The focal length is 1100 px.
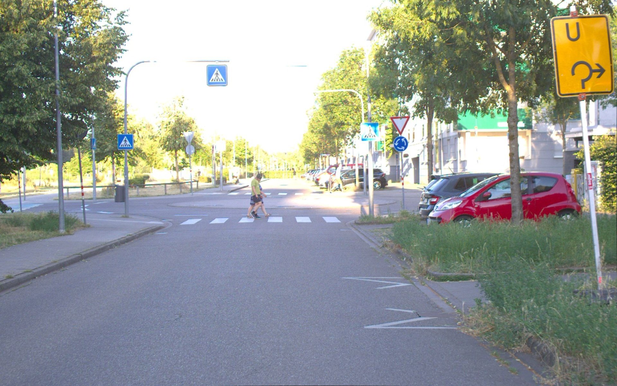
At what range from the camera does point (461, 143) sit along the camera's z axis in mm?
69651

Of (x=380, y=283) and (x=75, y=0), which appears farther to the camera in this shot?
(x=75, y=0)

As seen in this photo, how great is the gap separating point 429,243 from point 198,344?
8.03 meters

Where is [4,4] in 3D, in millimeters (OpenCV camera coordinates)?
(-7628, -4621, 27816)

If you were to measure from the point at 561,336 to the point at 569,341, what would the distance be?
1.18ft

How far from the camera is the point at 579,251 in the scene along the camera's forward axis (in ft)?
54.6

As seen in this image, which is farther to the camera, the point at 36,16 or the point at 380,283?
the point at 36,16

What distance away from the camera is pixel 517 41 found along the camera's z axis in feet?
76.8

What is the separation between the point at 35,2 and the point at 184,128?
47296 millimetres

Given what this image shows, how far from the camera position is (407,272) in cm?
1707

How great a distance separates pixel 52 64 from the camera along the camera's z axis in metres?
27.6

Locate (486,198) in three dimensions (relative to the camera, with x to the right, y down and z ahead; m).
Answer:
(4.00, 0.22, 24.40)

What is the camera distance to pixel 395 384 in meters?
8.04

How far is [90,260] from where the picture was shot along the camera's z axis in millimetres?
20810

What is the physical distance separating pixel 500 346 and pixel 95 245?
48.7 feet

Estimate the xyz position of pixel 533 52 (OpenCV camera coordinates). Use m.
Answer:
(4.84, -2.89, 23.44)

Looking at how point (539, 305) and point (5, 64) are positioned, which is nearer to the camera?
point (539, 305)

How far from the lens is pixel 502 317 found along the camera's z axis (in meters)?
9.87

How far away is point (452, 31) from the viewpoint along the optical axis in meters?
22.1

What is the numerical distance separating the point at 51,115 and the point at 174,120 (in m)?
47.0

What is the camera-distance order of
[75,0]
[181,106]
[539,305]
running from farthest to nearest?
[181,106], [75,0], [539,305]

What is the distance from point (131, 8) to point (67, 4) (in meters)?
1.66

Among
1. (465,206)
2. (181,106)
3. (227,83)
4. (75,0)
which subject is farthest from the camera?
(181,106)
